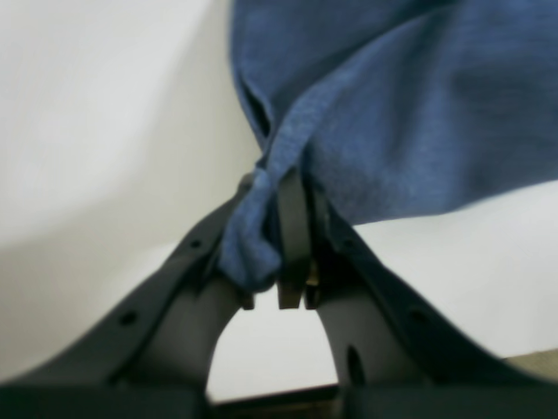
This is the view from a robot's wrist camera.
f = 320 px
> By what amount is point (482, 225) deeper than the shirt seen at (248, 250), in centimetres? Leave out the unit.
8.3
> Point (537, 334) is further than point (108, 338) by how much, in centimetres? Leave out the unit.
12.3
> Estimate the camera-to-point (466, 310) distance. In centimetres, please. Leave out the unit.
18.5
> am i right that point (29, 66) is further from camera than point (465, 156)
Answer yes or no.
Yes
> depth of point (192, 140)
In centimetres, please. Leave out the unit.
18.9
